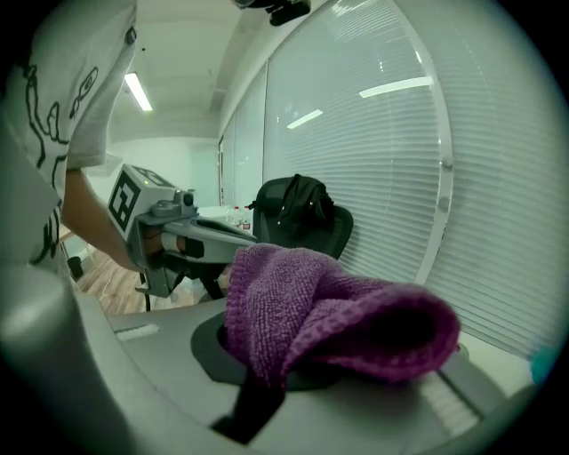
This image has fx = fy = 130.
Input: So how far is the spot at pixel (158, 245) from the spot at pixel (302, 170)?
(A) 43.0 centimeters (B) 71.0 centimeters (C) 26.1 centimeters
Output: (B)
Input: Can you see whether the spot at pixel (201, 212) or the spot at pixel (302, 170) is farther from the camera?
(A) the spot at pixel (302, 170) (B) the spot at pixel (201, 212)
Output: (B)
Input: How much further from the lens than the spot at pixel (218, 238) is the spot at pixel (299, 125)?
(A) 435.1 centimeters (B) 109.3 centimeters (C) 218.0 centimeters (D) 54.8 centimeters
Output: (D)
